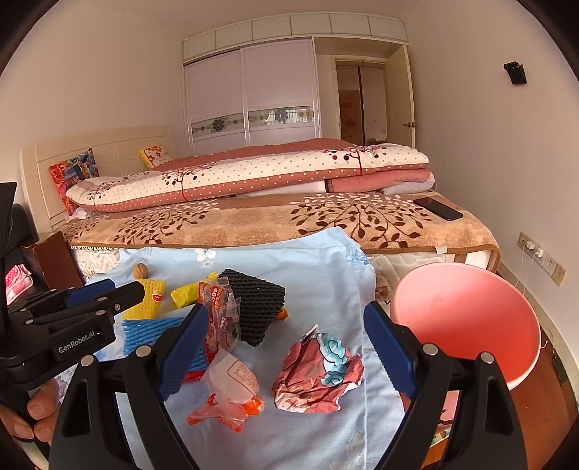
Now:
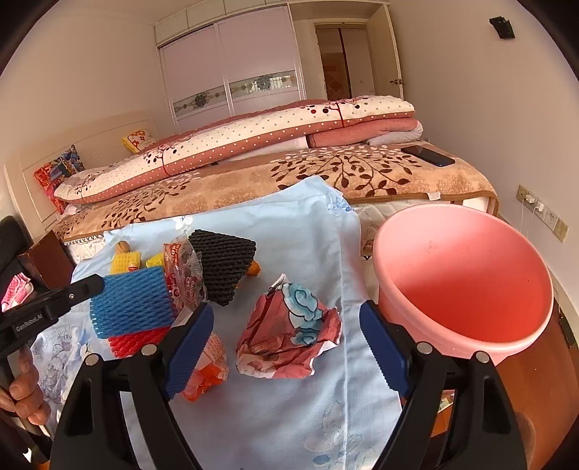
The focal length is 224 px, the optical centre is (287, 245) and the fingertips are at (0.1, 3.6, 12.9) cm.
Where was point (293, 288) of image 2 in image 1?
[327, 338]
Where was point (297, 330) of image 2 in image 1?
[326, 373]
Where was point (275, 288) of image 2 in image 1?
[309, 337]
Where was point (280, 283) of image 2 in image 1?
[314, 333]
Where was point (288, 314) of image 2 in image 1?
[322, 360]
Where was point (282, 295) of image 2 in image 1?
[317, 344]
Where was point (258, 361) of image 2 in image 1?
[295, 399]
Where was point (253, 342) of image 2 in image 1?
[289, 383]
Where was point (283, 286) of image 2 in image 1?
[317, 336]
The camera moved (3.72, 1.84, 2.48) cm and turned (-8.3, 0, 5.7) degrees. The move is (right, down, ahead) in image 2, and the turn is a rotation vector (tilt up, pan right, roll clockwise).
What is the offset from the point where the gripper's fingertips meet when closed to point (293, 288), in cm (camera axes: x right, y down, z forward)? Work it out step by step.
Match in image 1: (327, 338)
Lens distortion: too large to triangulate
Depth by eye ≈ 16.6 cm
Right of the camera = (x - centre x) × depth / focal length = (293 - 287) × 16.6 / 224 = 0.4 cm
Down from the camera = (y - centre y) × depth / focal length = (288 - 245) × 16.6 / 224 = 3.2 cm
Offset = (right, down, depth) - fingertips = (0.4, 3.2, 16.6) - (0.1, 3.6, 12.9) = (0.3, -0.4, 3.7) cm
If I closed now, would that point be between the fingertips? no
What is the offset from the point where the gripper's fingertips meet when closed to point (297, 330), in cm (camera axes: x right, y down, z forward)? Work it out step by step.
Match in image 1: (326, 373)
Lens distortion: too large to triangulate
Depth by eye ≈ 16.0 cm
Right of the camera ≈ 0.7 cm
Down from the camera ≈ 6.4 cm
Offset = (right, down, depth) - fingertips = (0.7, 6.4, 16.0) - (0.1, 3.6, 12.9) = (0.6, 2.8, 3.1) cm
If I closed now, would that point be between the fingertips? no
